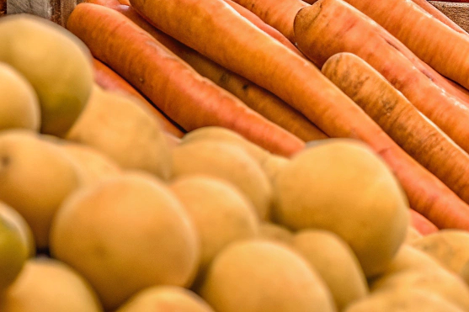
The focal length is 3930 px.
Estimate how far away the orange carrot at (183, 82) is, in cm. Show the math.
Edge pixels: (77, 6), (289, 155)
Physical size ≈ 16.2 cm
Size in pixels = √((289 - 77)² + (155 - 6)²) = 259 px
Distance = focal length · physical size / size in pixels = 3930 · 16.2 / 259 = 245.8 cm
